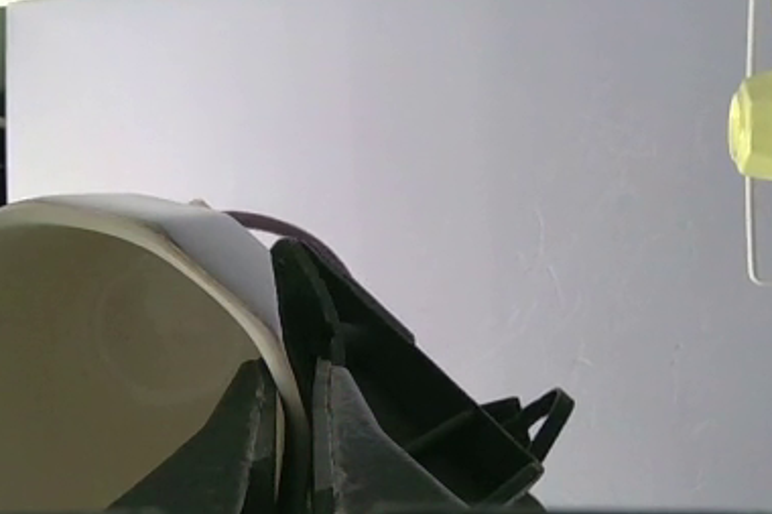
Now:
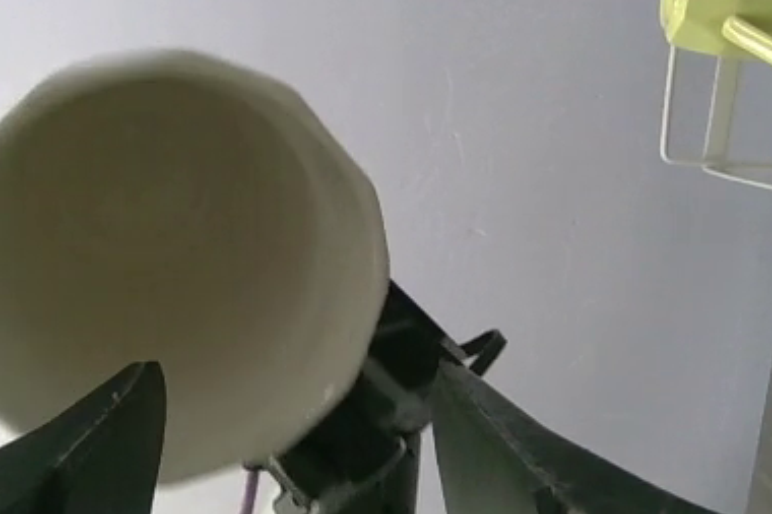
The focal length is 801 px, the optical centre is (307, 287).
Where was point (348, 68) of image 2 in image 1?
[443, 214]
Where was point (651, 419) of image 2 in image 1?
out of view
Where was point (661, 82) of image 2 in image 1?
[749, 207]
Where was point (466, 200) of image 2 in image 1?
[566, 330]
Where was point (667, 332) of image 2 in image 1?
out of view
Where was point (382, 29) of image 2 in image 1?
[473, 178]
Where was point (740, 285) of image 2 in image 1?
out of view
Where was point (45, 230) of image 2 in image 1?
moved
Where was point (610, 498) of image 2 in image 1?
on the gripper
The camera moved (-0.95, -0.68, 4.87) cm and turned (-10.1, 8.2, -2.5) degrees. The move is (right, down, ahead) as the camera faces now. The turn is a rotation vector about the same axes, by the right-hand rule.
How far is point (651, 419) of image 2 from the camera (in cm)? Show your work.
Match in image 1: out of view, so can't triangulate
Depth by eye: about 77.1 cm
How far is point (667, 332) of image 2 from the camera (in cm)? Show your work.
Match in image 1: out of view, so can't triangulate
Depth by eye: about 75.1 cm
